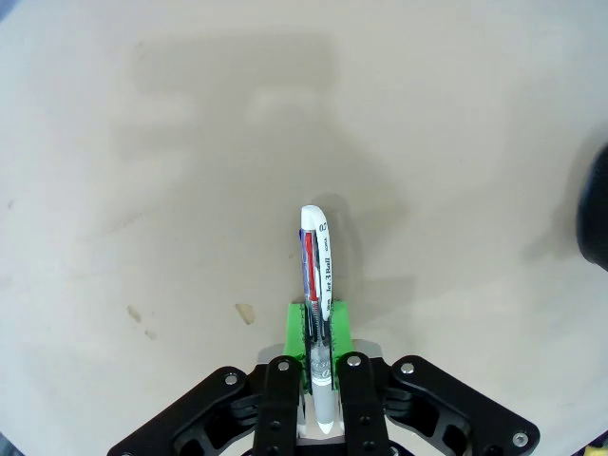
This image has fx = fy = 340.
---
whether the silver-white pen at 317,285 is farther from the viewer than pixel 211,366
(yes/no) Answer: no
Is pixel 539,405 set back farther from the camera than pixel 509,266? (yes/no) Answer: yes
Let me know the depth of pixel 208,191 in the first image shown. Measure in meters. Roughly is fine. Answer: Its depth is about 0.14 meters.
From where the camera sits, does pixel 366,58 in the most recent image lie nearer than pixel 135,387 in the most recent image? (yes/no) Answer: yes
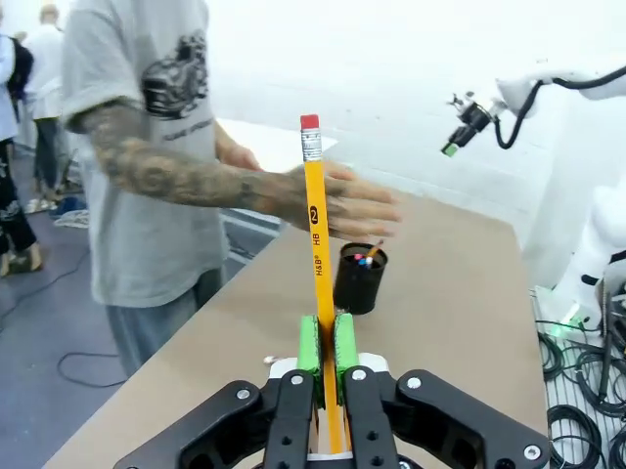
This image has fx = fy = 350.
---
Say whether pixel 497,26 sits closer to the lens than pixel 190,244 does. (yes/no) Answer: no
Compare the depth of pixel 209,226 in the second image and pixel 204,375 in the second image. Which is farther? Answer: Pixel 209,226 in the second image is more distant.
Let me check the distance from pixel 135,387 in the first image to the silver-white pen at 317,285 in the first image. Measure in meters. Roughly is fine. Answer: That's roughly 0.14 meters.
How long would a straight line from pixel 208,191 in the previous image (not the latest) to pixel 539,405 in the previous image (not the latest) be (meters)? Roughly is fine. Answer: My estimate is 0.28 meters.
